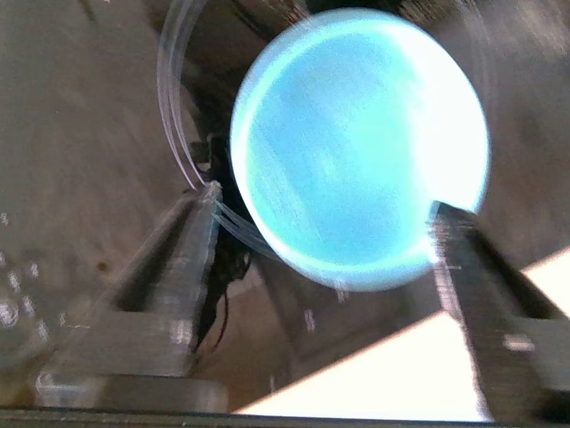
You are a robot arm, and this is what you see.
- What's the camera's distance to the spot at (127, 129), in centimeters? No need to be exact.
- 20 centimeters.
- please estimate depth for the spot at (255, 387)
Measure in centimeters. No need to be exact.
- 24 centimeters.
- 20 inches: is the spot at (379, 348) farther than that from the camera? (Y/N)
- N.
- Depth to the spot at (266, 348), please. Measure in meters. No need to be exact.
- 0.24 meters.
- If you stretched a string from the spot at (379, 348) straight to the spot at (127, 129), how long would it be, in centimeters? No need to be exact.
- 20 centimeters.
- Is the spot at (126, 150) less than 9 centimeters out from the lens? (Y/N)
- N.
